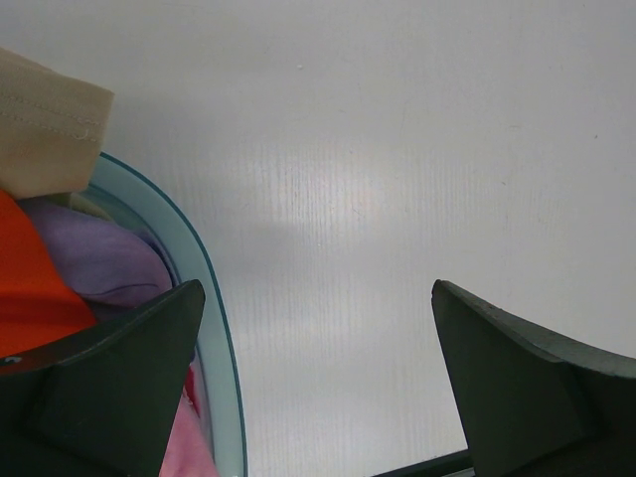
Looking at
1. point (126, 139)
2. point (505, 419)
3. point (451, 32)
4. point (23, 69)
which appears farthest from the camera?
point (451, 32)

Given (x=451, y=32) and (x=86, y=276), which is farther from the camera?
(x=451, y=32)

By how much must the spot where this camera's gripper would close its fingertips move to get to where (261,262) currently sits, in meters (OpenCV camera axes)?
(-0.030, -0.007, 0.098)

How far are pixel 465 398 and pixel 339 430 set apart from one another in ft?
0.638

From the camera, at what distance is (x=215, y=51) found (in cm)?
22.0

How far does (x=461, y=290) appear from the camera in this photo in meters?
0.128

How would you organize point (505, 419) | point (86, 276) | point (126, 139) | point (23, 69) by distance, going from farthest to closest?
1. point (126, 139)
2. point (86, 276)
3. point (23, 69)
4. point (505, 419)

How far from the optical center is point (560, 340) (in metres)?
0.087

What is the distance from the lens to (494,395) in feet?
0.315

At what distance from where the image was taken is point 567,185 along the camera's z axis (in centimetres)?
30.5

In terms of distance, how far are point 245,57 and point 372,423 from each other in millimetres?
267

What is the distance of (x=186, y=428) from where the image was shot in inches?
7.32

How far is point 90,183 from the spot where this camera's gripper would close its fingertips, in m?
0.096

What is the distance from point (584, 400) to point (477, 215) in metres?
0.242

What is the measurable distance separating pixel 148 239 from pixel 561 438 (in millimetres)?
165

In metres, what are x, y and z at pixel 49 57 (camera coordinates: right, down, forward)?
(-0.133, -0.097, 0.198)

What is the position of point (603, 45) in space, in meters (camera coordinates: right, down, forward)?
(0.226, -0.155, 0.293)

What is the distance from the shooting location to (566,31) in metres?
0.282

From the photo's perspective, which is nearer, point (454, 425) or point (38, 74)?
point (38, 74)

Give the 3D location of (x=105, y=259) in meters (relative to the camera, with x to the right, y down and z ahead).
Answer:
(-0.094, 0.006, 0.178)

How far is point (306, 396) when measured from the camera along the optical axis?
0.896ft

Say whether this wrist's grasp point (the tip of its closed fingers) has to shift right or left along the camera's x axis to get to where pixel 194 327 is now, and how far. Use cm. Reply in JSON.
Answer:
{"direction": "left", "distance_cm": 4.1}

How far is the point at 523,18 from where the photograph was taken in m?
0.271

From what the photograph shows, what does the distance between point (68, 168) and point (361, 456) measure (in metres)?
0.274

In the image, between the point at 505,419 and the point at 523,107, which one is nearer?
the point at 505,419

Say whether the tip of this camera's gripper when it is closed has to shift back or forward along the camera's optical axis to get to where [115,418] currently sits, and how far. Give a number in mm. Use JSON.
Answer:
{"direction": "back", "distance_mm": 61}

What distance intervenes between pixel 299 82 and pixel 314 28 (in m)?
0.034
